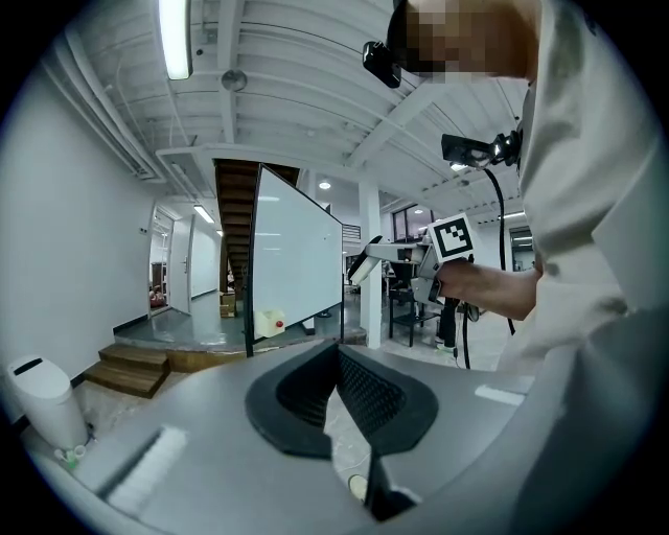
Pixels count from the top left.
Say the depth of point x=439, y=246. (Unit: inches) 8.7
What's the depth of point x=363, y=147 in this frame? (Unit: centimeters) 185.0
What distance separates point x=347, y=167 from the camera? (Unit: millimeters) 2107
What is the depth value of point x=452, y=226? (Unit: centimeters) 21.0
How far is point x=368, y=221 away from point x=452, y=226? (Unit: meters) 2.202
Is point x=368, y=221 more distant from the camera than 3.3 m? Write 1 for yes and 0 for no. 0
